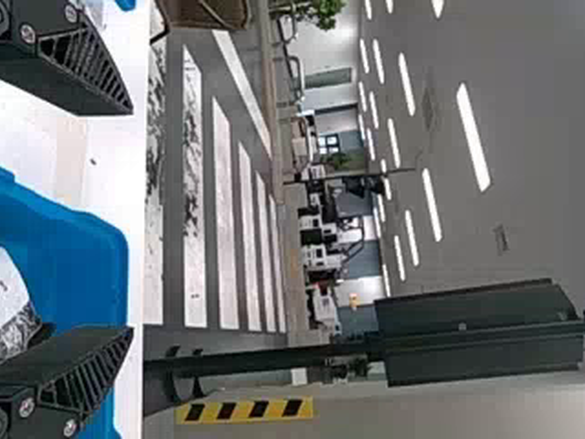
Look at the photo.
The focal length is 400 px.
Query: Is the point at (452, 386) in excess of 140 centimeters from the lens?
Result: yes
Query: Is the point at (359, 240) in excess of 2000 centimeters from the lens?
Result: no
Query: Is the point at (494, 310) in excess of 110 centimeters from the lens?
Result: yes
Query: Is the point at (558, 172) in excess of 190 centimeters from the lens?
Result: yes
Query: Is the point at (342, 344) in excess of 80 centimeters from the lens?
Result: yes
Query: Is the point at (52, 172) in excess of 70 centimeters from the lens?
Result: no
